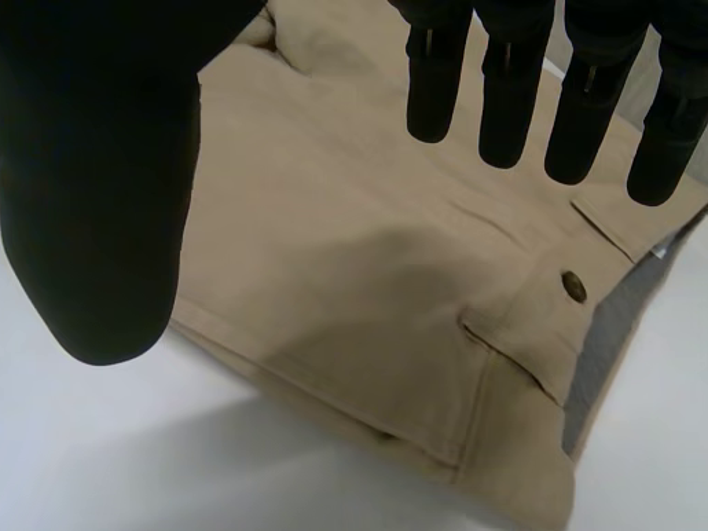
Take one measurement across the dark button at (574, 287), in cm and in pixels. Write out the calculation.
Physical size ≈ 1.9 cm
Opposite edges: (566, 271), (582, 303)
Size in pixels = √((582 − 566)² + (303 − 271)²) = 36 px
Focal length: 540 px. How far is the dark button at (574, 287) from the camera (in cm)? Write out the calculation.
Depth = focal length × physical size ÷ size in pixels = 540 × 1.9 ÷ 36 = 28.5 cm
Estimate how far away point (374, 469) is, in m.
0.172
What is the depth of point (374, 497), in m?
0.167
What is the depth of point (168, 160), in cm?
6.3
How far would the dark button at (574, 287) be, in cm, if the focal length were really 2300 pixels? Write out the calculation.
Depth = focal length × physical size ÷ size in pixels = 2300 × 1.9 ÷ 36 = 121.4 cm
